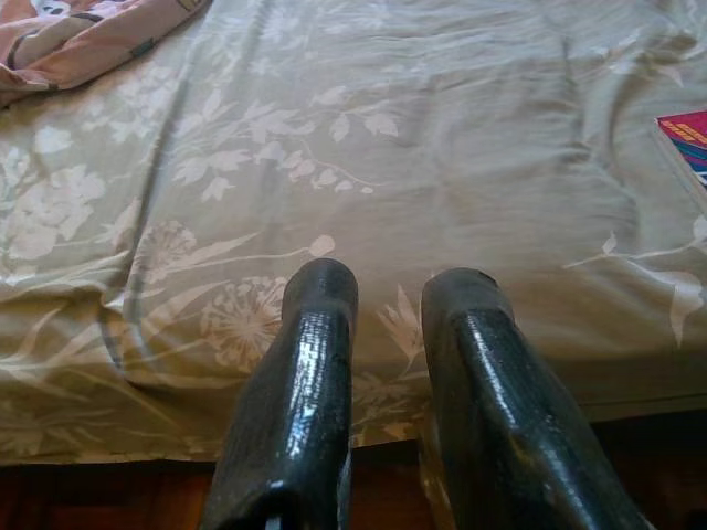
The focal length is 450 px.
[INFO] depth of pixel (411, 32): 51.0 cm
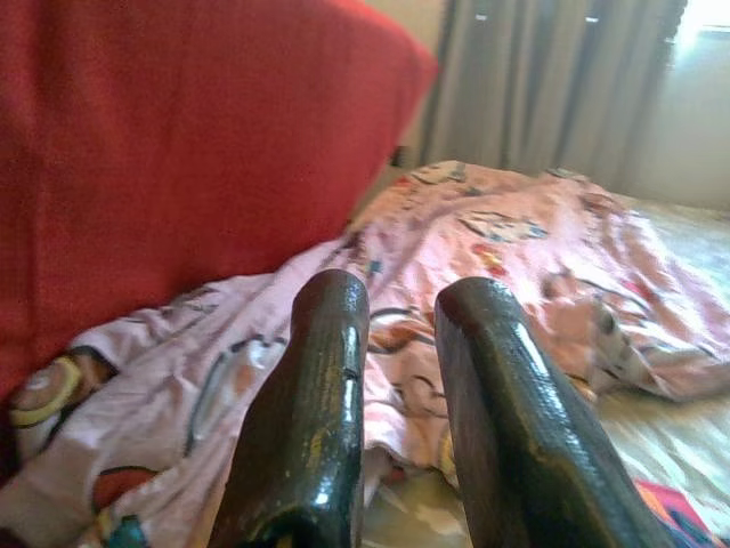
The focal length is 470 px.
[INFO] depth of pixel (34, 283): 34.0 cm
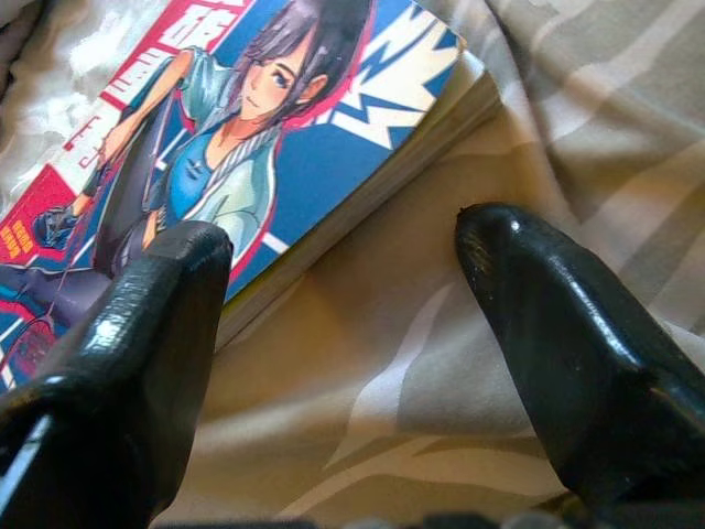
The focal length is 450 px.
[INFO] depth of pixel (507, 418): 8.7 cm
